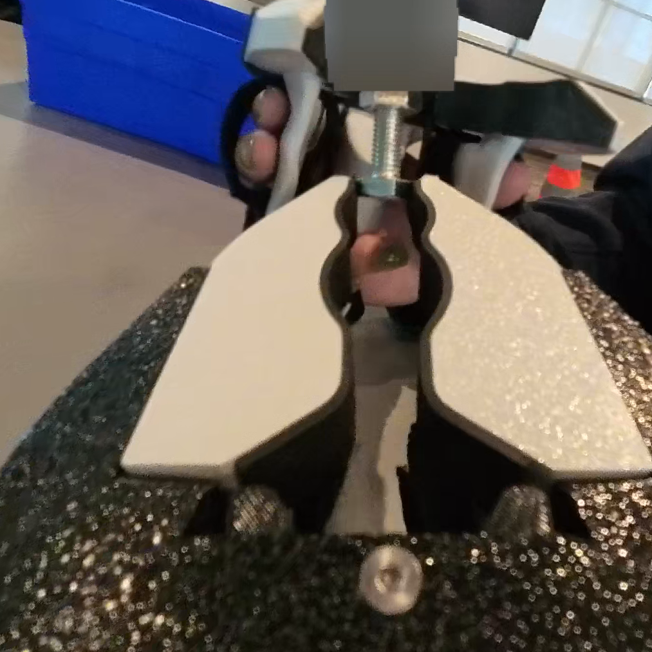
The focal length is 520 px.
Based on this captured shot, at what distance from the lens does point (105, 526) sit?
0.218 ft

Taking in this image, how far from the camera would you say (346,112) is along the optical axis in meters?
0.185

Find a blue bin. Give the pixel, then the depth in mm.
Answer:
(128, 42), 377 mm

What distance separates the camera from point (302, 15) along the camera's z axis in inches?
4.07

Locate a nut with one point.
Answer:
(389, 99)

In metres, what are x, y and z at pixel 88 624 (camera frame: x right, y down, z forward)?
(-0.020, 0.025, 0.056)

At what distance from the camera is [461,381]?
2.98 inches

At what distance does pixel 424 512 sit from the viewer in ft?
0.685

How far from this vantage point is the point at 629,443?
67 millimetres

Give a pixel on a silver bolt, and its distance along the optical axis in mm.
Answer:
[387,149], 119 mm

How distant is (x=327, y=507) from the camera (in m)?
0.202

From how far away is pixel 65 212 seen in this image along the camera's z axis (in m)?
0.314
